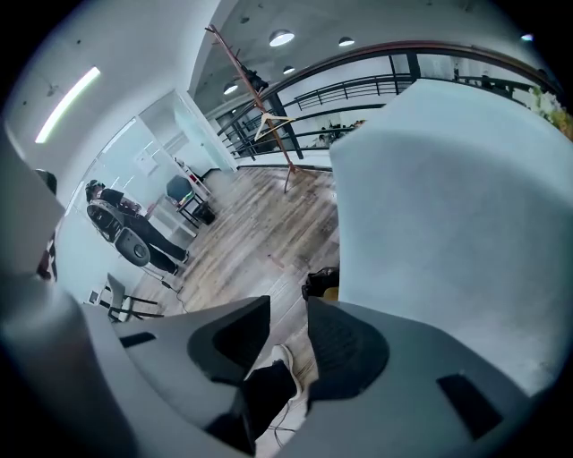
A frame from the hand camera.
From the viewpoint of this photo, the point at x=247, y=182 is 2121 mm away.
Along the camera's viewing axis, the point at x=254, y=160 is 2484 mm out.
A string stretched from the point at x=243, y=246 to the point at x=302, y=206 would measure 639 mm.
In the depth comparison of the point at x=243, y=246 and the point at x=293, y=339, the closer one is the point at x=293, y=339.
Of the point at x=299, y=308 and the point at x=320, y=198, the camera is closer to the point at x=299, y=308.
